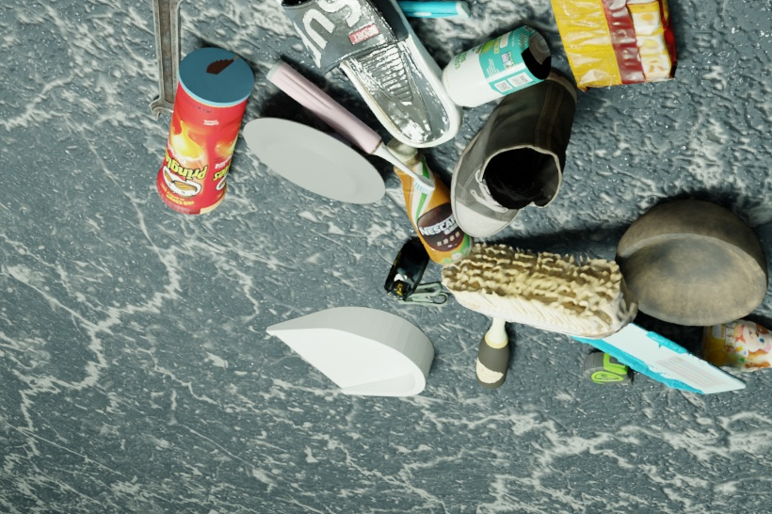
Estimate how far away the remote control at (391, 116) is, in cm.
93.0
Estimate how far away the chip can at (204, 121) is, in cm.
101.8
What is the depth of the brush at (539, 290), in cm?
100.5
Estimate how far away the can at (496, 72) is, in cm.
84.3
